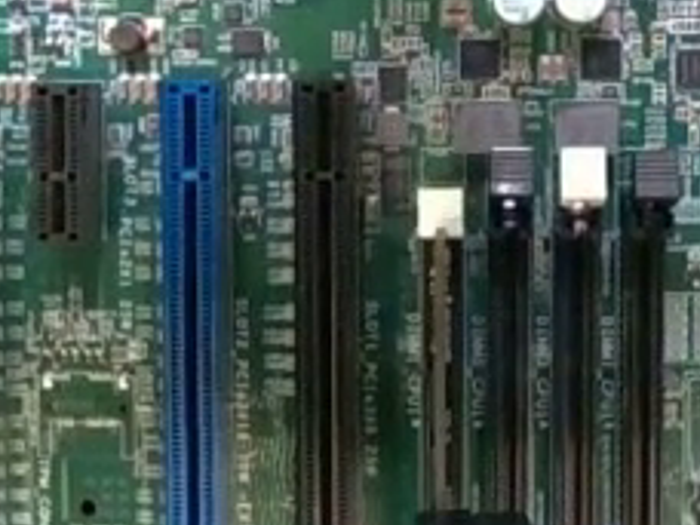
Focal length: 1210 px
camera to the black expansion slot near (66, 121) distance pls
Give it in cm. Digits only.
18.6
